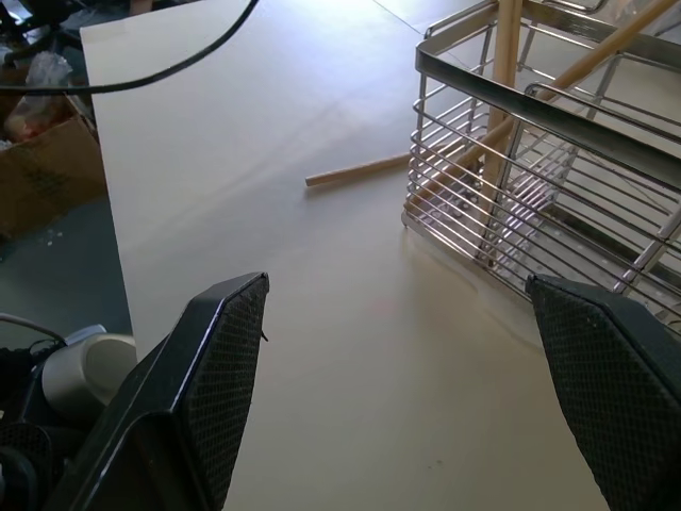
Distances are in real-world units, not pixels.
* **direct distance pixel (206, 461)–pixel (231, 182):** 0.330 m
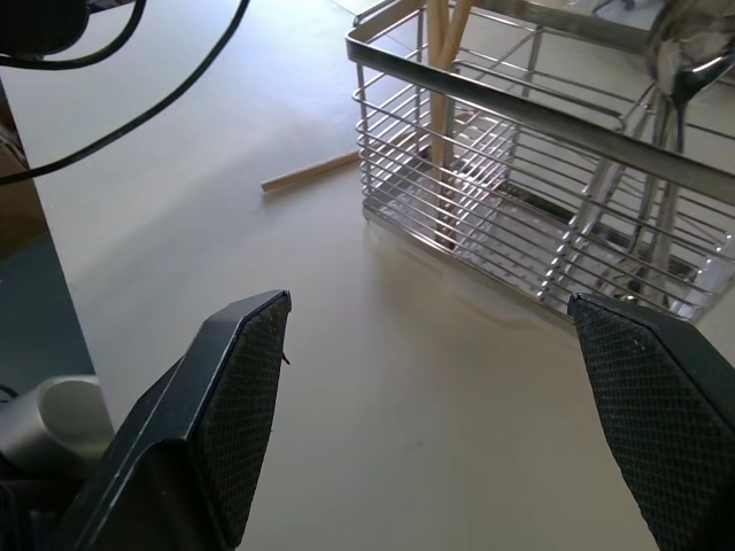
* **direct distance pixel (257, 355)–pixel (477, 340):** 0.218 m
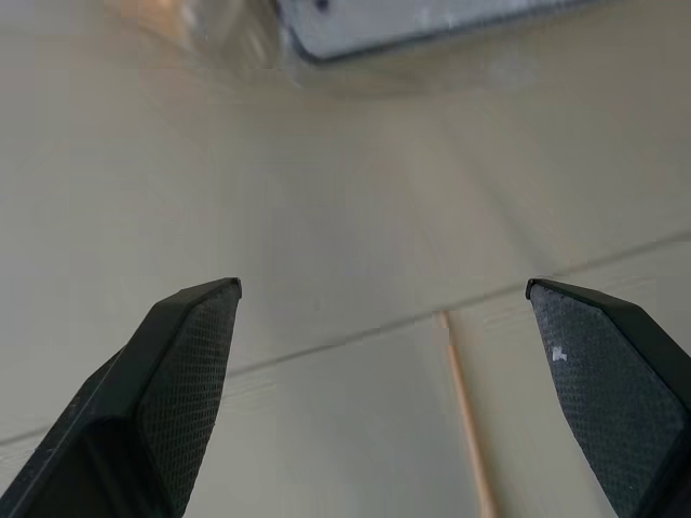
* **direct distance pixel (574, 360)–pixel (198, 465):** 0.075 m
